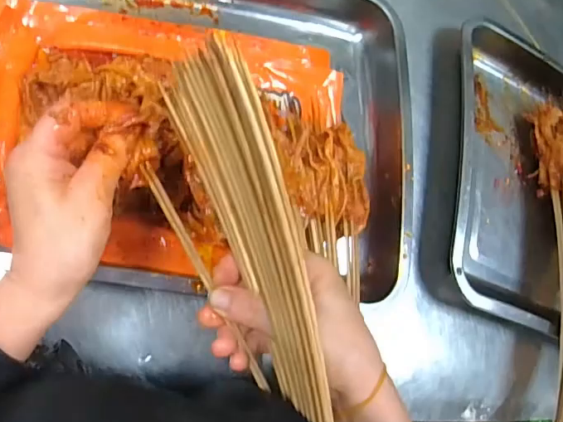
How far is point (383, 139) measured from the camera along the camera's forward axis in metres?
0.451

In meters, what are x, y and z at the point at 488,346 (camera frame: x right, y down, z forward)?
(0.221, 0.120, 0.479)

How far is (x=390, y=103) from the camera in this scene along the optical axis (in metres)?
0.454

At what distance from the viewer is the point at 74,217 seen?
25.0 centimetres

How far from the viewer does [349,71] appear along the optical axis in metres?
0.481

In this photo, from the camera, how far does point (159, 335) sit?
1.240 ft

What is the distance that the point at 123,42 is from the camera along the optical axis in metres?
0.414

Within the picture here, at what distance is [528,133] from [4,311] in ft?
1.838

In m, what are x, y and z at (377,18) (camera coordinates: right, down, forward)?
(0.107, -0.182, 0.470)

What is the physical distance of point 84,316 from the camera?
364 mm

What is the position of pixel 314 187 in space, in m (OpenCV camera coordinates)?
(0.025, -0.018, 0.390)

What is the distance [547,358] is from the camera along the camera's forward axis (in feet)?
1.630

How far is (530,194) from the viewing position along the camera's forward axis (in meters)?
0.534
